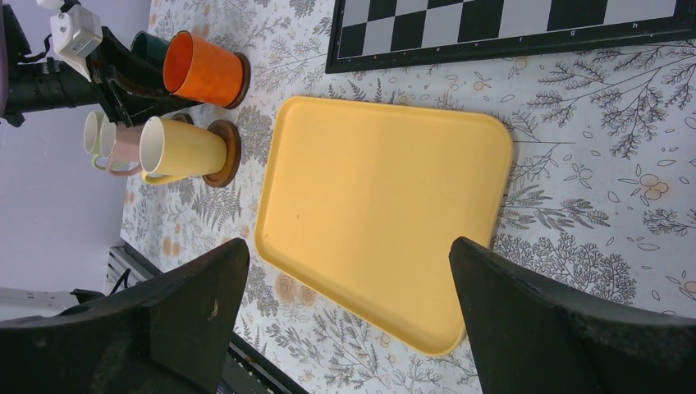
> Estimate depth: the surface at 489,103.
Estimated at 0.310m.
> What's the z-distance of the surface at 552,82 from the camera?
Approximately 0.279m.
> From where the camera is, is the surface at 243,192 the more distant one compared to the surface at 377,139? Yes or no?
yes
> Checking: how far is the surface at 276,214 from my camera right now?
About 0.482m from the camera.
> whether the surface at 241,161 is farther from the viewer than the surface at 432,377
Yes or no?
yes
